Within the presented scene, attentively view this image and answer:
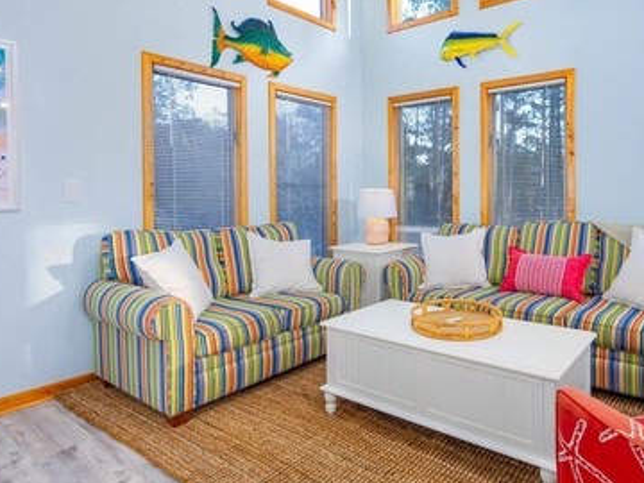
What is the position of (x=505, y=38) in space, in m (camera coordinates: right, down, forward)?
(1.55, -1.71, 3.46)

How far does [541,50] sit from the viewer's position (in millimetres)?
3294

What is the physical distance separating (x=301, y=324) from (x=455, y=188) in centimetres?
190

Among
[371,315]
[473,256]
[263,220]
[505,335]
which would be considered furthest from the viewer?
[263,220]

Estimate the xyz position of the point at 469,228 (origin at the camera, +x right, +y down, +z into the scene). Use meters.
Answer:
(1.23, -0.11, 3.60)

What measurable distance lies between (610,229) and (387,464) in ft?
7.01

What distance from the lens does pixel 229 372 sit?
9.03 ft

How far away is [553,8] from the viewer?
3.18 m

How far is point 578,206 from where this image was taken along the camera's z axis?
3241 millimetres

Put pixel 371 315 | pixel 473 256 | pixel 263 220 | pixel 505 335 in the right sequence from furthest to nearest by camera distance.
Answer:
pixel 263 220, pixel 473 256, pixel 371 315, pixel 505 335

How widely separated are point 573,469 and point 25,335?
293 centimetres

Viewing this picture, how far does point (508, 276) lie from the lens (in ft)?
10.3

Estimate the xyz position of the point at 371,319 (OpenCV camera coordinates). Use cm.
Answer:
(29, 42, 254)

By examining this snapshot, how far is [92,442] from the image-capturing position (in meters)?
2.52

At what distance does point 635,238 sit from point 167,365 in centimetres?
281

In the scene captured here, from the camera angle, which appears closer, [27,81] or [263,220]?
[27,81]

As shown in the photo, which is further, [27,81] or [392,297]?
[392,297]

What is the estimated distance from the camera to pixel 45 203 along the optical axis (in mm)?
2976

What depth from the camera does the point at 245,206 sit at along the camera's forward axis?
12.7ft

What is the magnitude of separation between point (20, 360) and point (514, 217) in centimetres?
349

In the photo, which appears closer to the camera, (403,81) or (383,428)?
(383,428)

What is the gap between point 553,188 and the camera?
11.2ft

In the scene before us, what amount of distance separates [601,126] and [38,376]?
4028 mm
